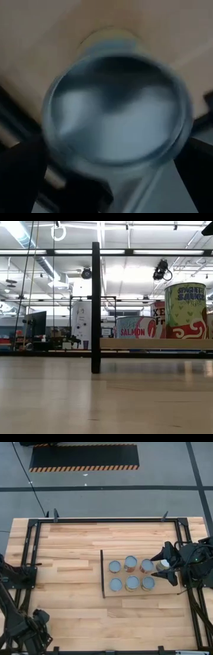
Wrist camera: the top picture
### distance from fingertips to the yellow-labelled can located at [116, 112]?
about 29mm

